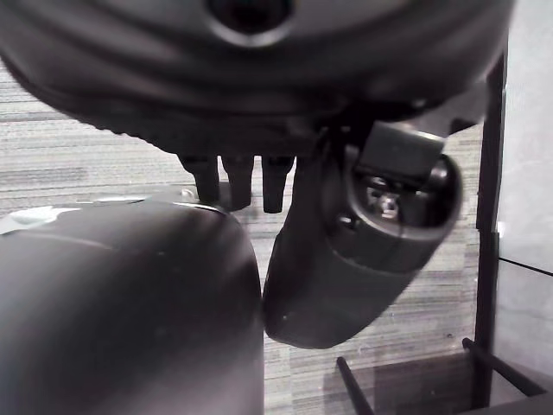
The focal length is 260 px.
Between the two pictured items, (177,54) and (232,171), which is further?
(232,171)

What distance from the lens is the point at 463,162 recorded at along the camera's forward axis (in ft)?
2.26

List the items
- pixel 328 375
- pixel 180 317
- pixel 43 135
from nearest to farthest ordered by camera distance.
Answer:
1. pixel 180 317
2. pixel 43 135
3. pixel 328 375

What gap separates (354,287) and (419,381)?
3.080 feet

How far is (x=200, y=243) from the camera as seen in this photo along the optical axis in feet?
0.33

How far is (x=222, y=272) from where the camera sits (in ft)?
0.29

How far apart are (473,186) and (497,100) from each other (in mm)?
227

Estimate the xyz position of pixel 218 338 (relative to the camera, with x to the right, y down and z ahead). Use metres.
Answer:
(-0.015, 0.032, 0.067)

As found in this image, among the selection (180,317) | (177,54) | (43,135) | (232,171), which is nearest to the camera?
(177,54)

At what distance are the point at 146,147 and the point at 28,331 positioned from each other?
607mm

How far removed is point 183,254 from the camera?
90 millimetres

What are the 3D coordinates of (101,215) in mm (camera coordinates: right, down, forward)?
(-101, 0, 149)

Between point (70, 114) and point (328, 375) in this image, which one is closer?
point (70, 114)

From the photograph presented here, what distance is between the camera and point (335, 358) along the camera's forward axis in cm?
71.6

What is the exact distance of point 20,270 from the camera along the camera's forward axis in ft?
0.26

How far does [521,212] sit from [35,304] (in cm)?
89.6

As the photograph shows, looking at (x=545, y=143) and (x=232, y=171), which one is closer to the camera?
(x=232, y=171)

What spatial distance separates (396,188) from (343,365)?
2.548 ft

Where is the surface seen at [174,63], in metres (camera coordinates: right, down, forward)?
(-0.017, -0.026, 0.043)

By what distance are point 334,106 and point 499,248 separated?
912 millimetres

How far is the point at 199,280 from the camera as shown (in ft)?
0.26

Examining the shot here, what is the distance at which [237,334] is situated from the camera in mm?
73

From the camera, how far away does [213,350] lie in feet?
0.21
